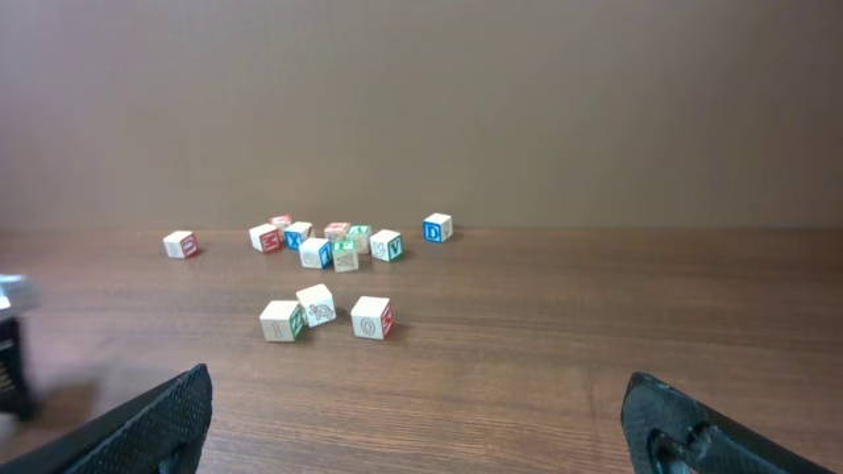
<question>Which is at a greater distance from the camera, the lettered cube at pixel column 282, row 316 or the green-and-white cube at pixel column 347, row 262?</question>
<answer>the green-and-white cube</answer>
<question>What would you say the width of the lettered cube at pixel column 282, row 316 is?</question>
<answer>about 0.038 m</answer>
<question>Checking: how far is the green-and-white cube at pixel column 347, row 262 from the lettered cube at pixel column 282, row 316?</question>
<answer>about 0.146 m</answer>
